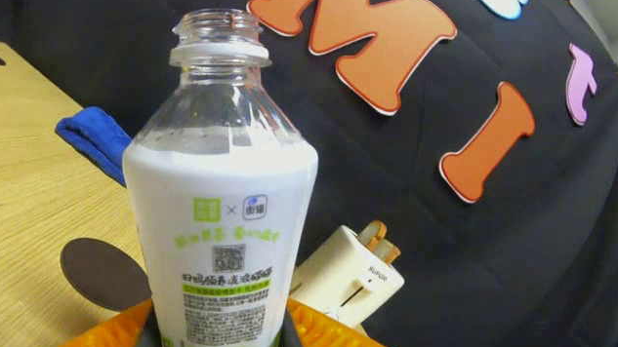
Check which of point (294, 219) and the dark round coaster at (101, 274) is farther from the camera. the dark round coaster at (101, 274)
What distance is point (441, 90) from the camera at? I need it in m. 0.600 meters
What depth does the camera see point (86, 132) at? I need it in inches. 15.1 inches
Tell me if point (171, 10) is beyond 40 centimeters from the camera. yes
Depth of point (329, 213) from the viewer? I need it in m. 0.637 meters
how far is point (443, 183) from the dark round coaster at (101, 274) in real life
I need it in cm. 63.3 centimeters
